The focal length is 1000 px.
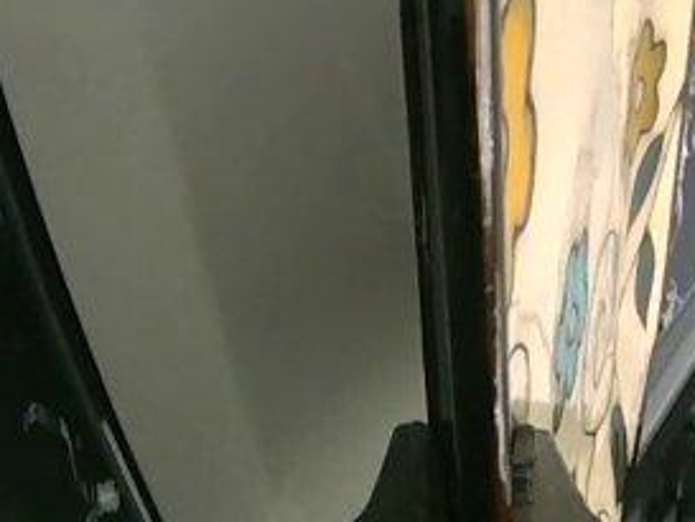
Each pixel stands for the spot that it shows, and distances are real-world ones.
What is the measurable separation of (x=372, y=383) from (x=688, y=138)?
0.280 metres

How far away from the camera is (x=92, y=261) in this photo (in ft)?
0.632

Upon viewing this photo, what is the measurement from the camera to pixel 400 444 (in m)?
0.135

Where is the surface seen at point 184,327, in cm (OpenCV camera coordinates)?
(-3.3, 1.4, 21.4)

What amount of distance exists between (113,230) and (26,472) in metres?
0.047

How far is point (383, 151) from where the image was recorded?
26.5 centimetres

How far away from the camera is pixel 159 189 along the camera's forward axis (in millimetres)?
204

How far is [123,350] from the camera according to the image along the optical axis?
20.1cm

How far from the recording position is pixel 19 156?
17.8 cm

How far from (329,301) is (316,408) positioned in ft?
0.090

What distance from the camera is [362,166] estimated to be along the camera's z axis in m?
0.258

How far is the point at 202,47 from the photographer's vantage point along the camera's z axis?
20.9 cm

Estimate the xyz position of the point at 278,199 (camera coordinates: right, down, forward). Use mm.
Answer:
(-15, -14, 234)

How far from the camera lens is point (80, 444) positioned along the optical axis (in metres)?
0.195

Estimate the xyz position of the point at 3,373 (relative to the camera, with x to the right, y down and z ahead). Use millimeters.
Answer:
(-58, 20, 180)
